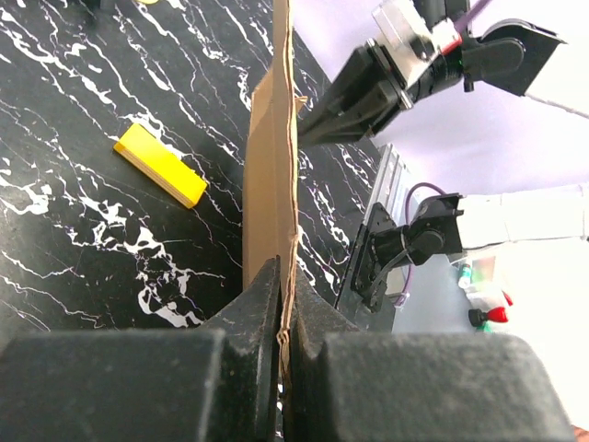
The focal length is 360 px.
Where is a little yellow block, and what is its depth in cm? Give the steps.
Pixel: (138, 145)
Edge pixels: (124, 134), (201, 196)
Size in pixels = √((201 - 124)² + (196 - 134)²) = 99 px
Physical size ≈ 8.6 cm
Distance = focal length × physical size / size in pixels = 360 × 8.6 / 99 = 31.3 cm
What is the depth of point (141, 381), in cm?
3.1
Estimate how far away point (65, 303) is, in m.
0.255
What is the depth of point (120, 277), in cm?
28.8
